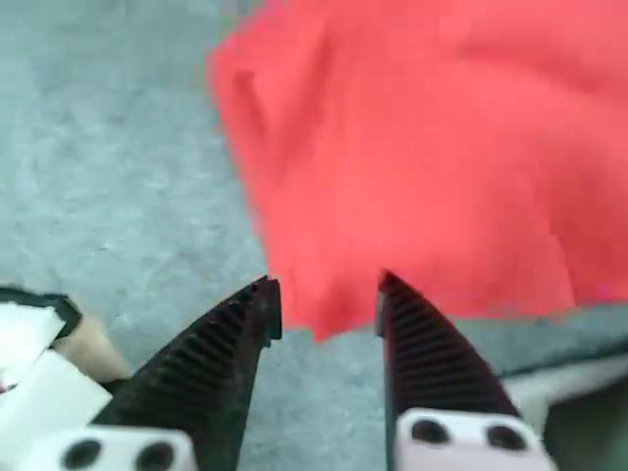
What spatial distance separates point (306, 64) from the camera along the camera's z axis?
0.467 feet

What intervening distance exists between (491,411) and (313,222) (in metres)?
0.099

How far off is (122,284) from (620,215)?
19.1 centimetres

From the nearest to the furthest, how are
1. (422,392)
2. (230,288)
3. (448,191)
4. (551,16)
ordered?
(422,392), (551,16), (448,191), (230,288)

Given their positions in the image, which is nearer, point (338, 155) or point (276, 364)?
point (338, 155)

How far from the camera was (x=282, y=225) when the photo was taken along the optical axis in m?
0.169

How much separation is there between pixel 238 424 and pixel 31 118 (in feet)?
0.418

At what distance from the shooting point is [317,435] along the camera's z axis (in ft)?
0.721

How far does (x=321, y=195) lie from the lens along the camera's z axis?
0.164 meters

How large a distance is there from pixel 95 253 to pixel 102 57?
0.247 ft

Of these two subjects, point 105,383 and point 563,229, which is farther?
point 105,383

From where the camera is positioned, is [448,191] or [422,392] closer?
[422,392]

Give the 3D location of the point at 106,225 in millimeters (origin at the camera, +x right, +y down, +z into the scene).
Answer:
(-78, -2, 172)

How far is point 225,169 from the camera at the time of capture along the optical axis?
0.526 feet

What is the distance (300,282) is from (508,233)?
0.081 metres

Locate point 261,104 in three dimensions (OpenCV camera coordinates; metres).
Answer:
(-0.016, -0.042, 0.149)

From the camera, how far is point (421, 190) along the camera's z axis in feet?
0.528

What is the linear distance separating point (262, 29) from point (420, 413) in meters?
0.117

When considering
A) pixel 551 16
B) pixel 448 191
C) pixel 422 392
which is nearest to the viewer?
pixel 422 392

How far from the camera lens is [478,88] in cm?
14.5

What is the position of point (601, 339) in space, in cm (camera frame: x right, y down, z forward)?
(12.4, 4.6, 18.9)

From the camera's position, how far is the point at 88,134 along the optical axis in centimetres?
15.7

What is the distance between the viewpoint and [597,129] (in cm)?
14.7
